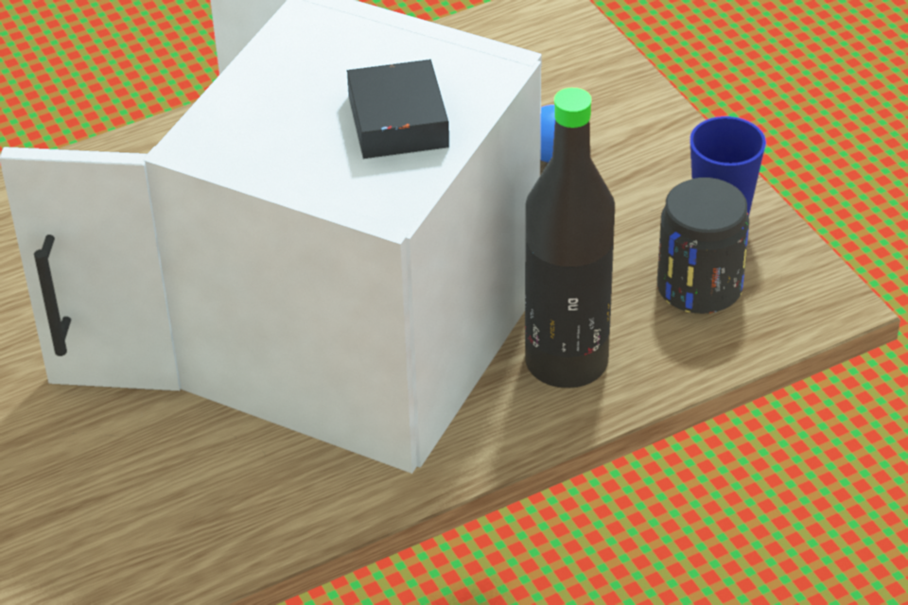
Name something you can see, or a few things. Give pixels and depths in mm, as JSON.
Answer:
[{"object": "jar", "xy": [703, 246], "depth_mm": 1945}]

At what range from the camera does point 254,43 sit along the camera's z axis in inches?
73.68

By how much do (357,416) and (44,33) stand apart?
1.998m

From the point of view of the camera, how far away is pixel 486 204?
183.1cm

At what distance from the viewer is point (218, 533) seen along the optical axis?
1.834m

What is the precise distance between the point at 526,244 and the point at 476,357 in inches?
4.96

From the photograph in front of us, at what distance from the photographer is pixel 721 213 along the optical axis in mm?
1949

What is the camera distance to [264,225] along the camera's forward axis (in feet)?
5.738

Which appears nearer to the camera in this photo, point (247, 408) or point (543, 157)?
point (247, 408)

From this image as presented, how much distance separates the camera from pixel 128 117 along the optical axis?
138.48 inches

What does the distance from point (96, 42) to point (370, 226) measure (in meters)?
2.065

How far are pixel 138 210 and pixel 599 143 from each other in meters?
0.567

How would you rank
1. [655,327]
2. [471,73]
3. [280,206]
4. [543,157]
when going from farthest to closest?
[543,157] → [655,327] → [471,73] → [280,206]

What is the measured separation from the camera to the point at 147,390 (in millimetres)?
1954

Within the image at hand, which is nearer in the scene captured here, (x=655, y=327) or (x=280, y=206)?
(x=280, y=206)

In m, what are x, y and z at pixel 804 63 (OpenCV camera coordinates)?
(0.576, -0.393, 3.581)

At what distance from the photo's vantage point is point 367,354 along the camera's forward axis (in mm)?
1797

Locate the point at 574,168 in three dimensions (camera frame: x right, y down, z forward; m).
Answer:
(0.099, -0.110, 1.793)
